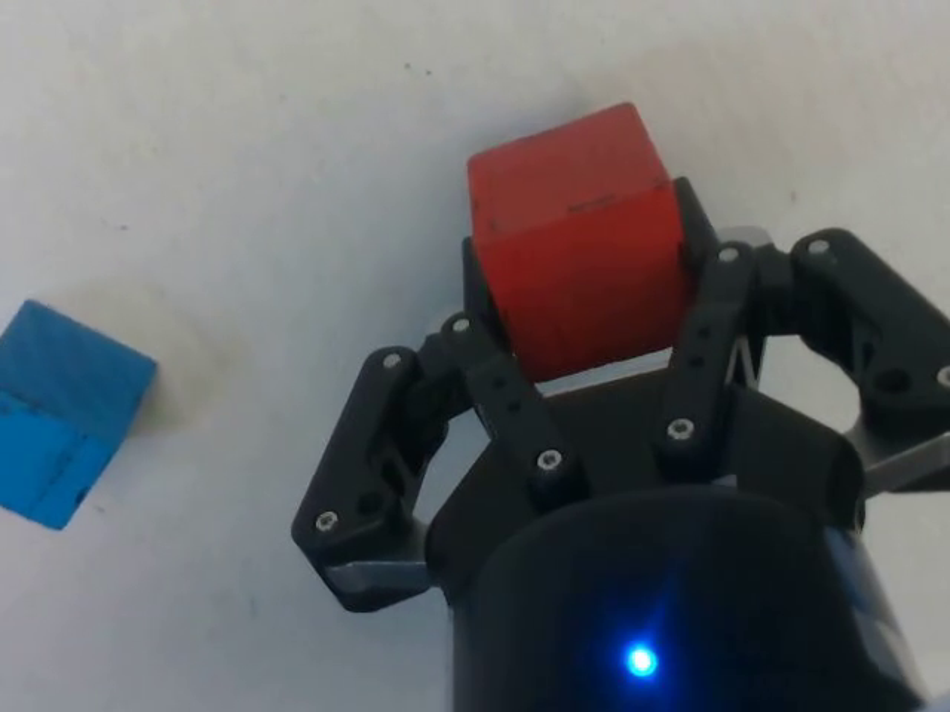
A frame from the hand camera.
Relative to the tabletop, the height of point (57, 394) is 3.8 cm.
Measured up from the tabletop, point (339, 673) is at 0.0 cm.
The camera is 28.2 cm above the tabletop.
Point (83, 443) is 5.0 cm above the tabletop.
